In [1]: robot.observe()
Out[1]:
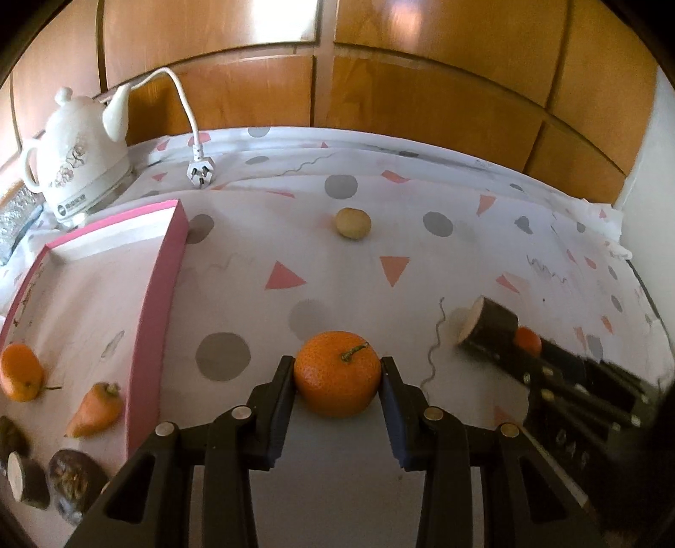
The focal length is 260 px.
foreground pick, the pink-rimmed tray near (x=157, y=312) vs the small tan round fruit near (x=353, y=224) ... the pink-rimmed tray
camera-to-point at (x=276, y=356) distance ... 13 cm
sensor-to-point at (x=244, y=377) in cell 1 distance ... 12 cm
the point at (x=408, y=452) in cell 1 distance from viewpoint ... 6 cm
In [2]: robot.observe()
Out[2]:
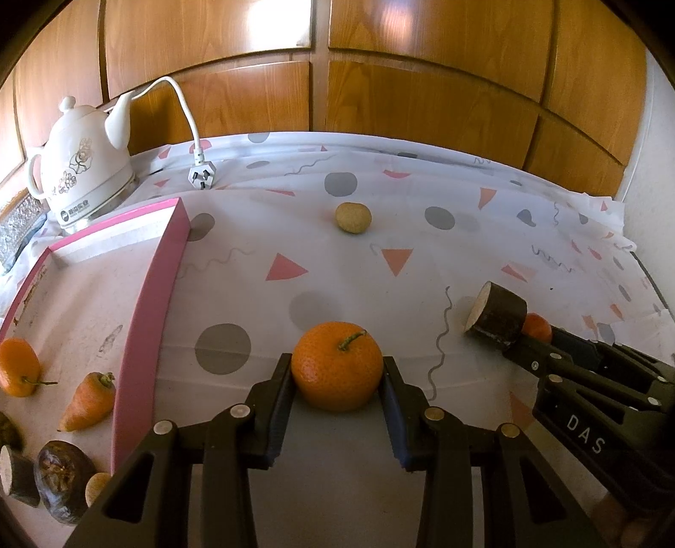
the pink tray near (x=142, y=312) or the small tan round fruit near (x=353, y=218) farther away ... the small tan round fruit
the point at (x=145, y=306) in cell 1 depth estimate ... 10 cm
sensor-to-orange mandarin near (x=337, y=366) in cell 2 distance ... 9 cm
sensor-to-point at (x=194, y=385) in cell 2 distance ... 10 cm
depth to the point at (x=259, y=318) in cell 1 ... 14 cm
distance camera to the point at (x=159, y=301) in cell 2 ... 12 cm
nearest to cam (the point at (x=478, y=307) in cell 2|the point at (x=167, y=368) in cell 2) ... the point at (x=167, y=368) in cell 2
